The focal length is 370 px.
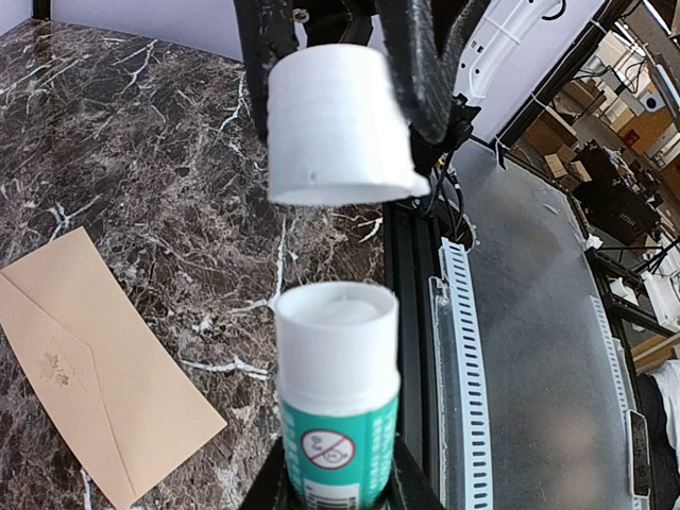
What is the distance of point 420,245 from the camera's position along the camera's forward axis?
0.45m

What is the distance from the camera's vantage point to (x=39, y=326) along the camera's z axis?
22.1 cm

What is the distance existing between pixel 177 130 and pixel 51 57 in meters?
0.28

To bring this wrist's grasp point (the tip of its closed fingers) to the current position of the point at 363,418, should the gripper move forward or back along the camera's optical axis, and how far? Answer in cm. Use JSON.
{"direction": "back", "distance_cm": 3.5}

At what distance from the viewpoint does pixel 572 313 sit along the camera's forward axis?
50.6cm

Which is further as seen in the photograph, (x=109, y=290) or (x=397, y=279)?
(x=397, y=279)

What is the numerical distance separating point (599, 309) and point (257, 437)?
641 millimetres

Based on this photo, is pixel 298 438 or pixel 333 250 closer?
pixel 298 438

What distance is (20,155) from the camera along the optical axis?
11.38 inches

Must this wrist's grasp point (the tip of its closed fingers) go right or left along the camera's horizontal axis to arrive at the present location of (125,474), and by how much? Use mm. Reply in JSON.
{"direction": "left", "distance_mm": 146}

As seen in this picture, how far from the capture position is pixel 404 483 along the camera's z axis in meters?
0.07

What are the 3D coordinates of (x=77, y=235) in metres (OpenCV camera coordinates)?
(-0.230, -0.019, 0.275)

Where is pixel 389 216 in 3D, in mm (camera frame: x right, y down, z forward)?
(73, -51, 452)

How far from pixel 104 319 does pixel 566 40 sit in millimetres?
805

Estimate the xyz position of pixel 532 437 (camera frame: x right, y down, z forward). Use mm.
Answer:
(234, 209, 343)

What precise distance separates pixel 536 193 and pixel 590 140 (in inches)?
136.31

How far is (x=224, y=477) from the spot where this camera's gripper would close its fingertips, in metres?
0.19

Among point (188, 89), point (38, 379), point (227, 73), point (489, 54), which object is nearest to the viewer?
point (38, 379)

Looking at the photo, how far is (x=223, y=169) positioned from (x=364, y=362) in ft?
1.23

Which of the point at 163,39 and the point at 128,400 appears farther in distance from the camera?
the point at 163,39

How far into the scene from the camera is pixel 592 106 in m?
3.61

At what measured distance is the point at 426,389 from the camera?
0.33 meters

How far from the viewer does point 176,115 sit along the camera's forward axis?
0.41 m

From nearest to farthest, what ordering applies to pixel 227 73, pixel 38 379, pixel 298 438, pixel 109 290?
pixel 298 438 < pixel 38 379 < pixel 109 290 < pixel 227 73

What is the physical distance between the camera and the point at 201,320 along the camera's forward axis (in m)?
0.29

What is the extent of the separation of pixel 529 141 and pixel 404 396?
3582mm

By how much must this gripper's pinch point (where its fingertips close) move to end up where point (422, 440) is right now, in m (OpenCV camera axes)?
(0.082, 0.115, 0.208)
